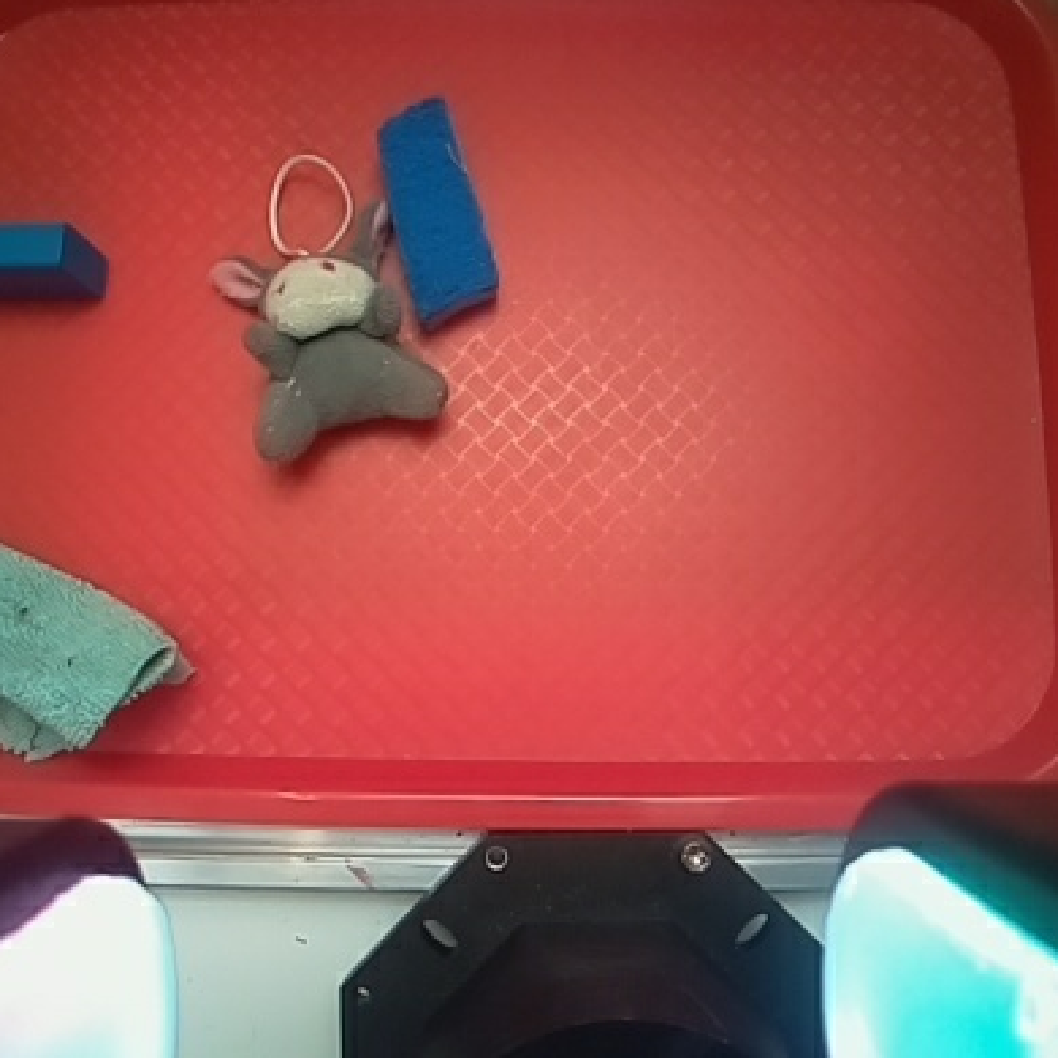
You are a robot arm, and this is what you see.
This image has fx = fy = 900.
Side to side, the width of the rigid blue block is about 2.8 cm.
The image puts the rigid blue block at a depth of 30.1 cm.
